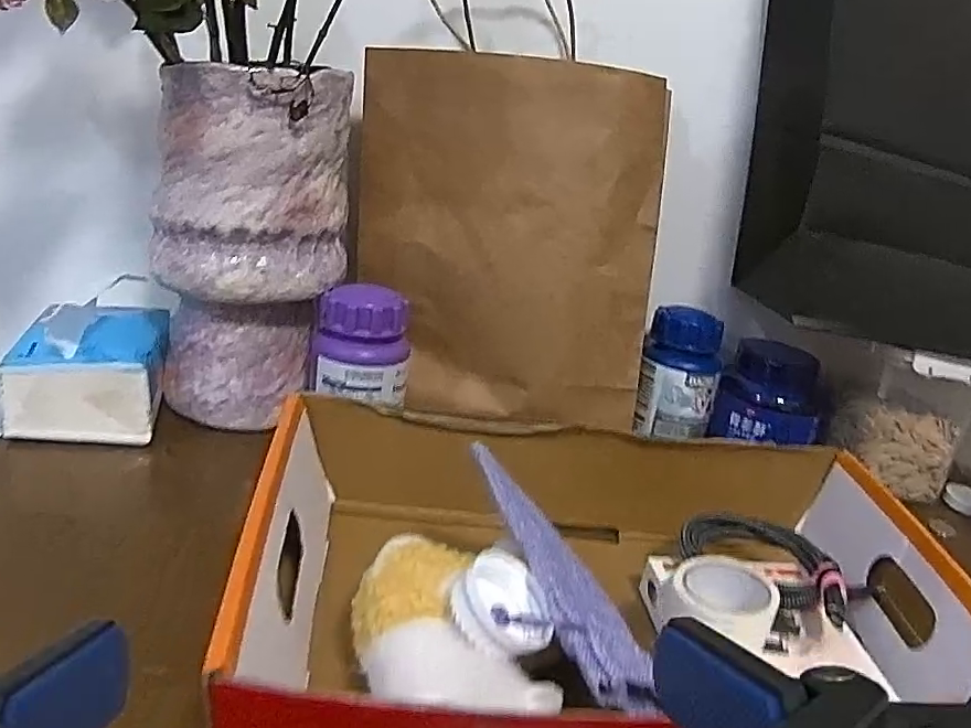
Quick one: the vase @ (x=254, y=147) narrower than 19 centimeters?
Yes.
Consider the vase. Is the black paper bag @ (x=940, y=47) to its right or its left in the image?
right
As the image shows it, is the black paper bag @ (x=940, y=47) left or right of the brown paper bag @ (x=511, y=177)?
right
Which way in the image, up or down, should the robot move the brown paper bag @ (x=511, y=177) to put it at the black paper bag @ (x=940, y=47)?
up
